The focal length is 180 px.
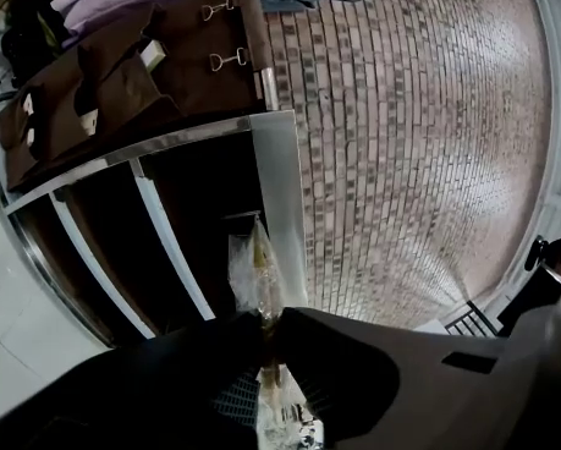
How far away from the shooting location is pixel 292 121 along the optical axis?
0.281 meters

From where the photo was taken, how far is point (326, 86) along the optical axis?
2.187 ft

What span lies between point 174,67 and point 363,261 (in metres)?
1.319

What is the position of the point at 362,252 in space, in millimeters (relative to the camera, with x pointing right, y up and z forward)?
(532, -182, 1146)

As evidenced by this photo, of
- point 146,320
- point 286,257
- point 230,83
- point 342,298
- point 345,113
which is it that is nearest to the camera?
point 230,83

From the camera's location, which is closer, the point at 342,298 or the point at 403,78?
the point at 403,78

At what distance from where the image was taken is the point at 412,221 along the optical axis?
3.600 feet

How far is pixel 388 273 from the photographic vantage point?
1.305m

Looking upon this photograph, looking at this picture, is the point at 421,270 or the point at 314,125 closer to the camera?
the point at 314,125

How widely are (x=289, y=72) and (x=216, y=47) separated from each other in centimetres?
55.0

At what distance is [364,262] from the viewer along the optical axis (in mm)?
1195

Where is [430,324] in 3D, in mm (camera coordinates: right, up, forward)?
(2055, -1383, 1985)

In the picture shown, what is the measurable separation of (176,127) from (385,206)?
108.6 cm

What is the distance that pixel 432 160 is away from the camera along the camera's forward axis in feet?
2.970

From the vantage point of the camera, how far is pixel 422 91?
2.316 feet

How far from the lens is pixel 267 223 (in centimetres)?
36.8

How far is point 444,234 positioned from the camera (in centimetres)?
122.5

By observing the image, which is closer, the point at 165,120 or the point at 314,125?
the point at 165,120

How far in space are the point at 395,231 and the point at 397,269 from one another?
401mm

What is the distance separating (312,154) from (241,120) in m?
0.601

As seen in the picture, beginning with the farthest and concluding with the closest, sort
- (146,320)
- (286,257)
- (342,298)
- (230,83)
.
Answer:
(342,298) → (146,320) → (286,257) → (230,83)

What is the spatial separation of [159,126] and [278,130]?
0.213 m

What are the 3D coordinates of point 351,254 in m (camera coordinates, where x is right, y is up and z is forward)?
(0.453, -0.194, 1.141)
